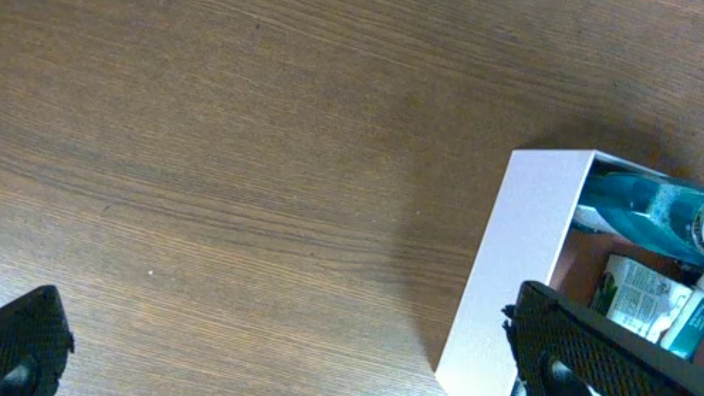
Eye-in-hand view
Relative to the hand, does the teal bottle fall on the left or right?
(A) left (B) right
(B) right
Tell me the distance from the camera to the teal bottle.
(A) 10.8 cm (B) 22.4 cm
(B) 22.4 cm
